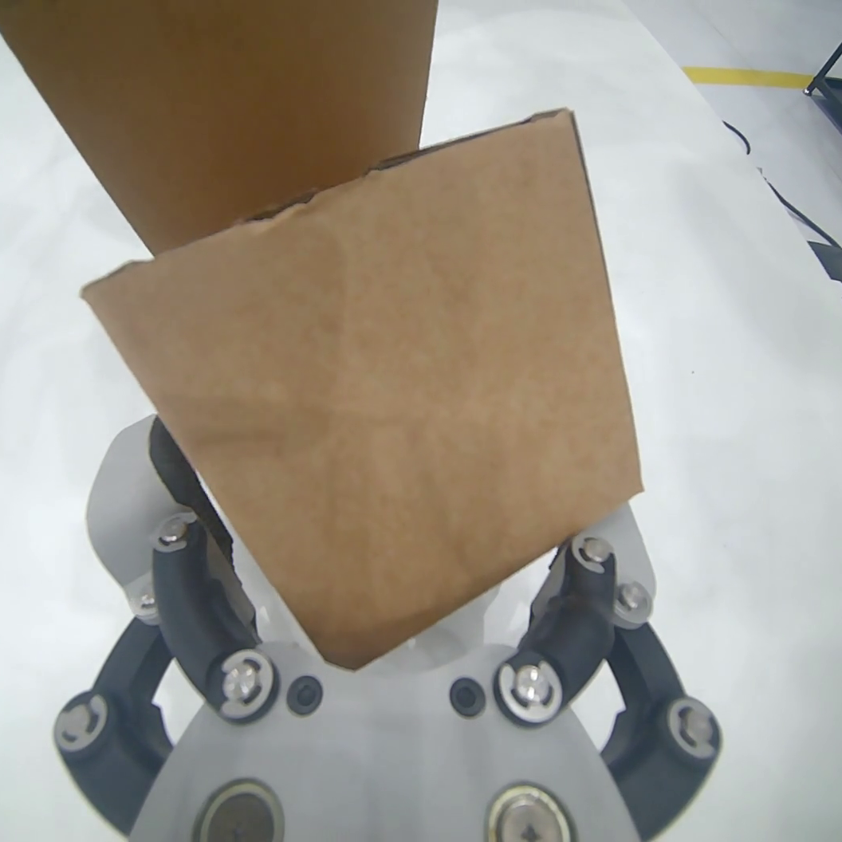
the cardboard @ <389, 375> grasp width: 86 millimetres.
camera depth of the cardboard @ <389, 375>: 69 millimetres.
